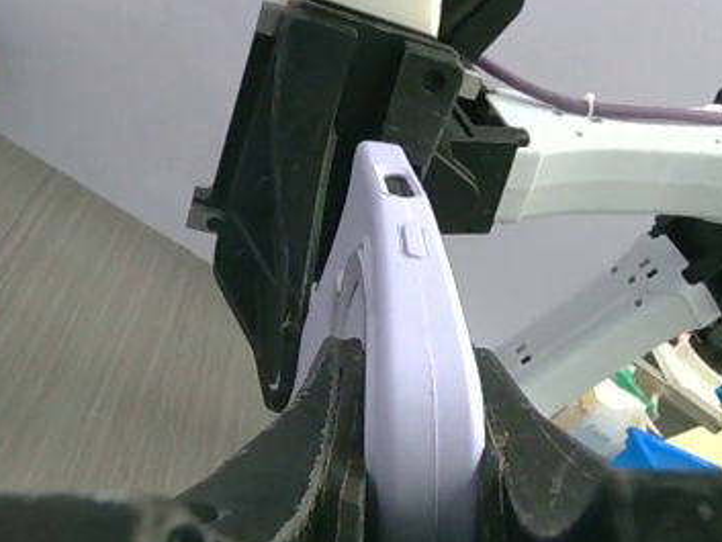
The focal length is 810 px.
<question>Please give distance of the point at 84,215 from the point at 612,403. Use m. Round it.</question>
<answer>Roughly 0.68 m.</answer>
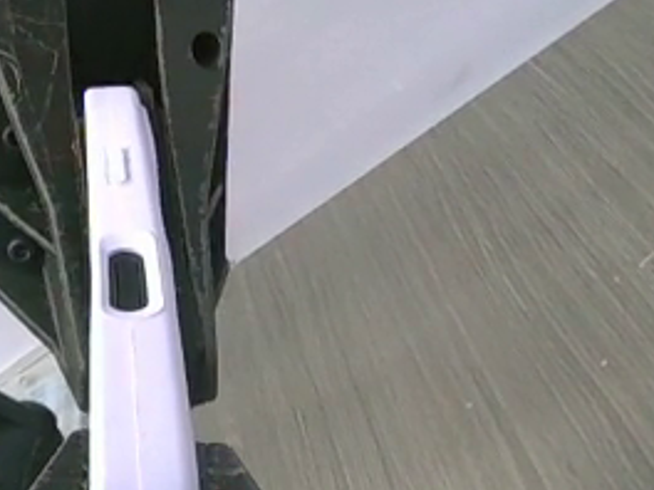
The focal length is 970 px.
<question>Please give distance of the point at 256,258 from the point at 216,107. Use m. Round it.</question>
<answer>Roughly 0.55 m.</answer>
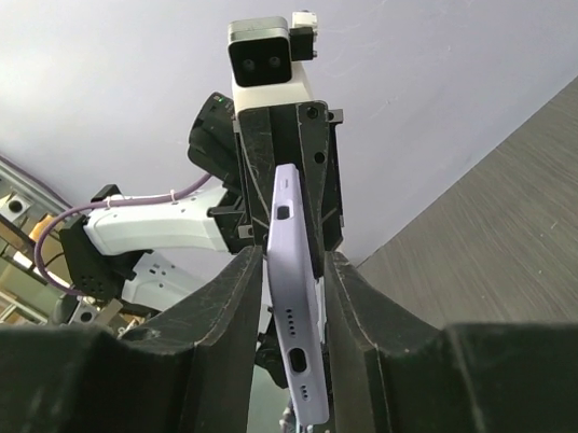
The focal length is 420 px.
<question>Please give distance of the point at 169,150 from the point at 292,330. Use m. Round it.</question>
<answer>Roughly 0.72 m.</answer>
